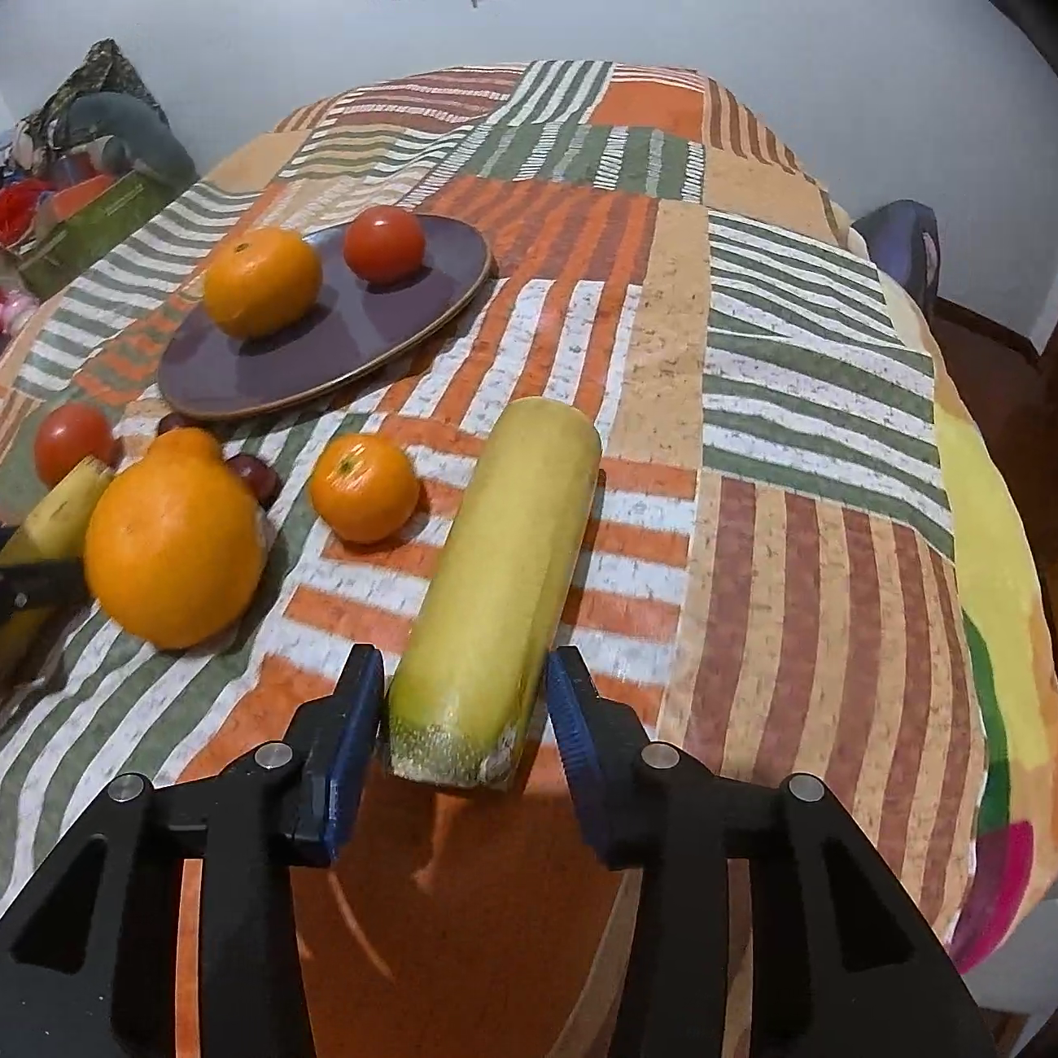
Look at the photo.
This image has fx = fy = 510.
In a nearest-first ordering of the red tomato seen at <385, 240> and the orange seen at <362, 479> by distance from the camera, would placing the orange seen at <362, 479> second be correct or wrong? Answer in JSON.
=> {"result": "wrong"}
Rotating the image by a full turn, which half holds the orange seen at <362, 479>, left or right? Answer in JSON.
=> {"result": "left"}
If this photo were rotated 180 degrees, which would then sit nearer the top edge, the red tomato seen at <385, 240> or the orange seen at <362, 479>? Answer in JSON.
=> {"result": "the orange"}
